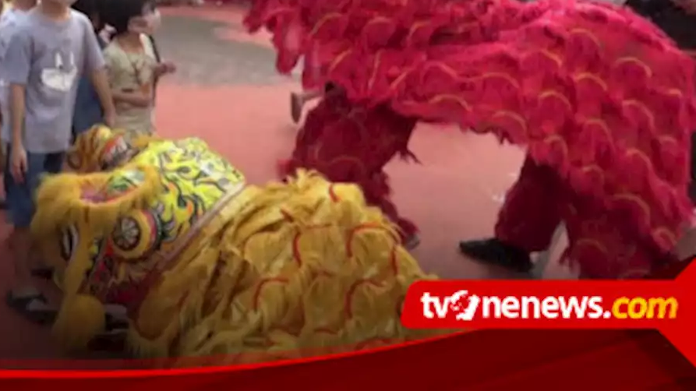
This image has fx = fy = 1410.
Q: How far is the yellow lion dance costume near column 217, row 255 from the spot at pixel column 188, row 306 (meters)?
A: around 0.20 m
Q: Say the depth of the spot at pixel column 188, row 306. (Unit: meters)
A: around 4.74 m
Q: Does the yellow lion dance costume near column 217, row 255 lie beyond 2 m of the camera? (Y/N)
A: Y
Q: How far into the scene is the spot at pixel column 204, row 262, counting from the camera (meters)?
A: around 4.73 m
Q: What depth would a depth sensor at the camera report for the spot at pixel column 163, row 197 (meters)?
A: around 4.74 m
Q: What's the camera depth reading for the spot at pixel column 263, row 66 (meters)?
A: around 5.12 m
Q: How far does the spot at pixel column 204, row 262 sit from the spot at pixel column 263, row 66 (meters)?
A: around 0.81 m
